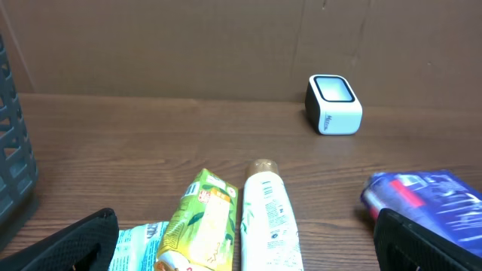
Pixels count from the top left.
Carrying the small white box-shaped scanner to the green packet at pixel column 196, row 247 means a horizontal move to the left in the frame.
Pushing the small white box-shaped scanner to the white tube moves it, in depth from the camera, closer
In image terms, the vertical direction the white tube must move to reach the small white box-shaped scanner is up.
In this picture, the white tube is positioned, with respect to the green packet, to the right.
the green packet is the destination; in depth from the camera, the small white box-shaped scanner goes closer
